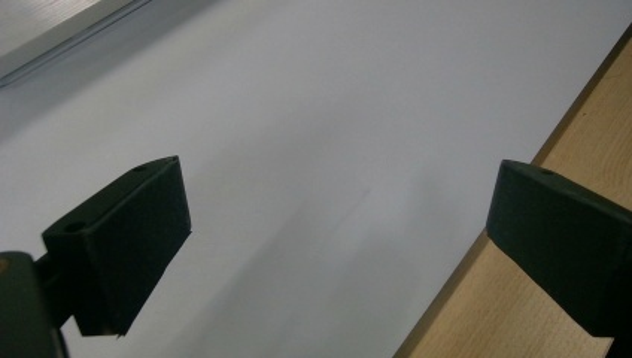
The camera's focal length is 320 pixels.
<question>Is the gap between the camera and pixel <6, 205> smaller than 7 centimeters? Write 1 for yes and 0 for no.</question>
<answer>0</answer>
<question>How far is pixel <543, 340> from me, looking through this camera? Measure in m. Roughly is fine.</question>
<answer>0.12 meters.</answer>
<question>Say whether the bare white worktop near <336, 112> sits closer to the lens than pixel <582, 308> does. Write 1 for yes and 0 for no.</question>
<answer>0</answer>
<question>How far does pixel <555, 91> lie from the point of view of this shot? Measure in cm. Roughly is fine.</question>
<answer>16 centimeters.</answer>
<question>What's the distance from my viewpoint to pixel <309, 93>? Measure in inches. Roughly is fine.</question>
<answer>7 inches.</answer>
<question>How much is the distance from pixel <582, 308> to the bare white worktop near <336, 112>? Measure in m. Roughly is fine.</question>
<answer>0.12 meters.</answer>
